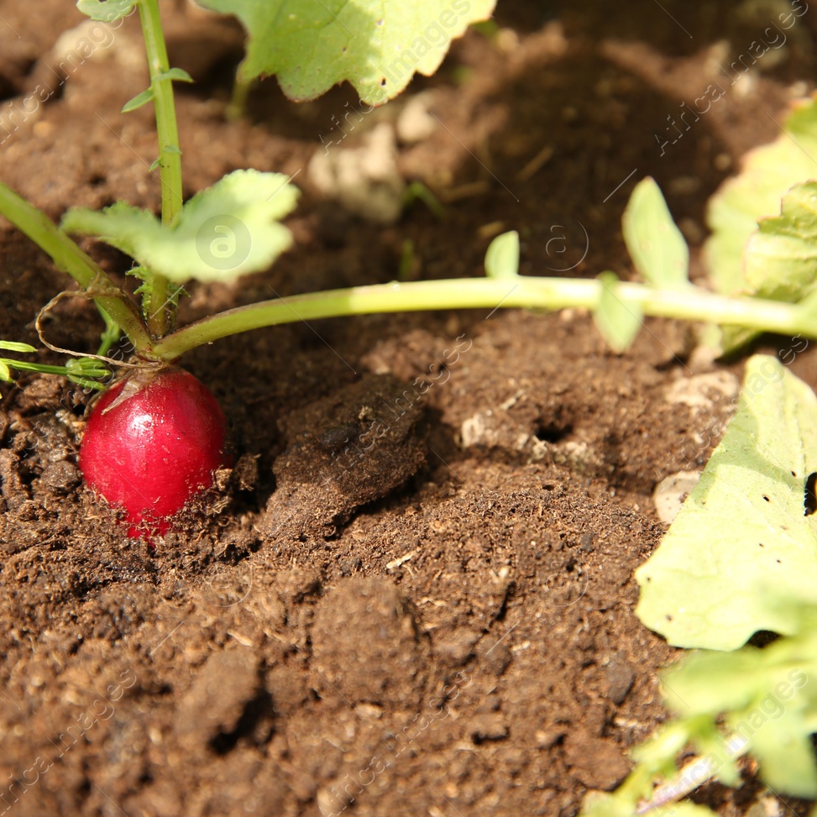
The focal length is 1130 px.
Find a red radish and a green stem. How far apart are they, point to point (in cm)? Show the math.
Red radish: at (154, 447), depth ≈ 19.3 cm
Green stem: at (492, 299), depth ≈ 17.4 cm
Difference in the image plane ≈ 6.1 cm
Depth difference = 19.3 - 17.4 = 1.9 cm
Distance = sqrt(difference in the image plane^2 + depth difference^2) = sqrt(6.1^2 + 1.9^2) = 6.4 cm
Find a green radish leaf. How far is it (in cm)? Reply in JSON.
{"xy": [767, 522], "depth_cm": 19.4}
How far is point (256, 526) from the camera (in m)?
0.20
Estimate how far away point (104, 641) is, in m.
0.18
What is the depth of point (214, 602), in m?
0.19
